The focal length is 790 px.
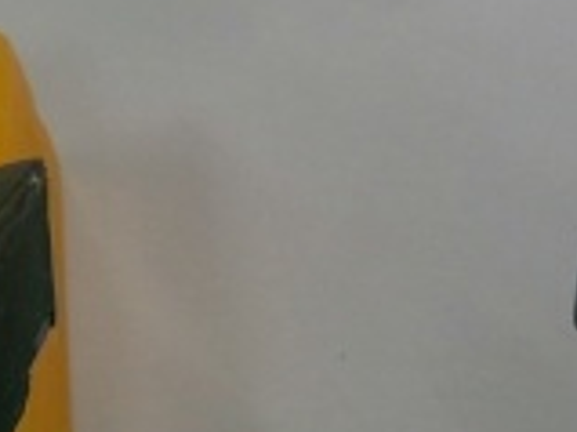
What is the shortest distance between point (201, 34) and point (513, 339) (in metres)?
0.134

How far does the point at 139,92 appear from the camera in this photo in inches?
9.62

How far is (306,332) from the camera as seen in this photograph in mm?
213

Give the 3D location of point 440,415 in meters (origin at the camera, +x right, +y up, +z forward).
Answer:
(0.038, -0.050, 0.204)

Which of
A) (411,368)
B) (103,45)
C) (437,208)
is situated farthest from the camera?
(103,45)

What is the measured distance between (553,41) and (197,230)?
5.18 inches

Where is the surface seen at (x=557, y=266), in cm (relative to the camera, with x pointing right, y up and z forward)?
(7.4, -1.4, 22.3)

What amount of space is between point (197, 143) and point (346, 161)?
0.045 metres

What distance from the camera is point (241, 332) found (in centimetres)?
21.2

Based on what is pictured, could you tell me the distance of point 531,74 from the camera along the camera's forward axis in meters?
0.252

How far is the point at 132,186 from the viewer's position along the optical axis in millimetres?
230

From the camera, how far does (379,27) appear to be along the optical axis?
25.8 cm

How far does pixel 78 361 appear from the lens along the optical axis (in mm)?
207

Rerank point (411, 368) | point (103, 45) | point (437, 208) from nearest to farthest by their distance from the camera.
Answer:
point (411, 368) → point (437, 208) → point (103, 45)

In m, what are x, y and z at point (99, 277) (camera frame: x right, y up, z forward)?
(-0.052, -0.017, 0.217)

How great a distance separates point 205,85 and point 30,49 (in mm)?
60

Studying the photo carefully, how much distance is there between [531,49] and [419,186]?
0.065 m

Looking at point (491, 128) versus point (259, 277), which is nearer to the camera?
point (259, 277)

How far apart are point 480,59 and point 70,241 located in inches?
5.49

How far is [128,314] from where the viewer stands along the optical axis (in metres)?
0.213

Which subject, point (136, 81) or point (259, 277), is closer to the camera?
point (259, 277)

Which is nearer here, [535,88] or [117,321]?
[117,321]

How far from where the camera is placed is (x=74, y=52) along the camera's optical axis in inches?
9.88
